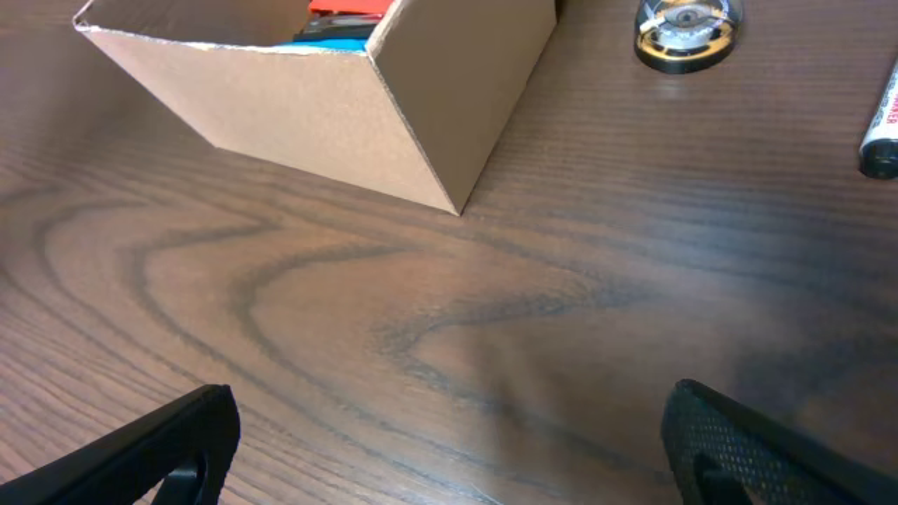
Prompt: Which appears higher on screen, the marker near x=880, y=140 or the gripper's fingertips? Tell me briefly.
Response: The marker near x=880, y=140 is higher in the image.

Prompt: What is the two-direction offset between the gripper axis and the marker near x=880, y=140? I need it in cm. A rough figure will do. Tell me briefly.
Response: It's 16 centimetres right and 4 centimetres up.

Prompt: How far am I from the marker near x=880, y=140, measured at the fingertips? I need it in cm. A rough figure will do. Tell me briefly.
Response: Around 19 centimetres, I'd say.

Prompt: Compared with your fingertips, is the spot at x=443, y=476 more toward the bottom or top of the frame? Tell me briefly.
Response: The spot at x=443, y=476 is closer to the bottom edge than the fingertips.

